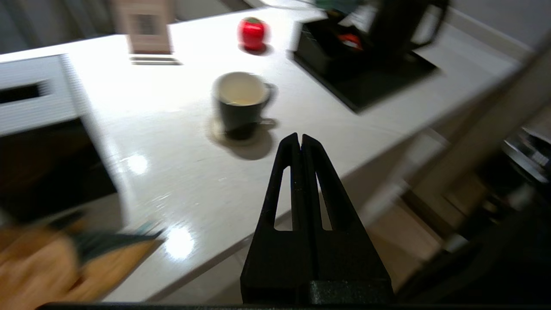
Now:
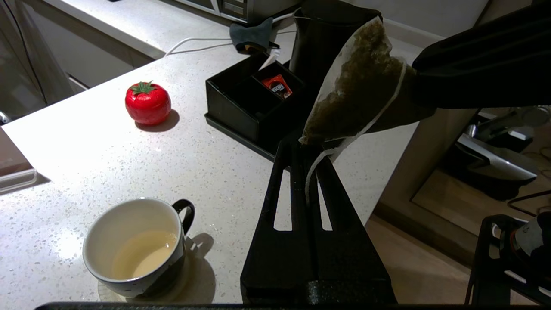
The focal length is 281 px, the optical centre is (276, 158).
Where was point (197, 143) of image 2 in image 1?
[279, 68]
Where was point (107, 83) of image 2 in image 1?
[228, 14]
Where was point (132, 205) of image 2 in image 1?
[239, 75]
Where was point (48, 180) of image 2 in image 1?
[181, 64]
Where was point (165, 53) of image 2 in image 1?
[270, 6]
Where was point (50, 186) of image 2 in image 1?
[181, 67]
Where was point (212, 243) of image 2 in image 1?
[278, 124]
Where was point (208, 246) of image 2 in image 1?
[274, 125]
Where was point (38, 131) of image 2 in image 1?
[178, 35]
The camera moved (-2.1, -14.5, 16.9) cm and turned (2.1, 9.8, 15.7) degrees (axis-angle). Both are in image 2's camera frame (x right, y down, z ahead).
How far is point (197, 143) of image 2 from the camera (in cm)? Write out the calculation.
In image 1: (279, 68)
Lens distortion: small
Corrected for the turn = (279, 68) rotated by (-2.1, -9.8, -15.7) degrees = (208, 87)
Disparity in y = 87 - 143 = -56 px
Pixels from centre = 87 - 158 = -71 px
Depth = (focal length * move down - pixels from centre * move ahead) / disparity = (281 * (-14.5) - (-71) * 16.9) / (-56) = (-4074.5 - (-1199.9)) / (-56) = -2874.6 / (-56) = 51.3 cm
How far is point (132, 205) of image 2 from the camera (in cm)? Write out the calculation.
In image 1: (239, 75)
Lens distortion: small
Corrected for the turn = (239, 75) rotated by (-2.1, -9.8, -15.7) degrees = (169, 103)
Disparity in y = 103 - 205 = -102 px
Pixels from centre = 103 - 158 = -55 px
Depth = (focal length * move down - pixels from centre * move ahead) / disparity = (281 * (-14.5) - (-55) * 16.9) / (-102) = (-4074.5 - (-929.5)) / (-102) = -3145 / (-102) = 30.8 cm
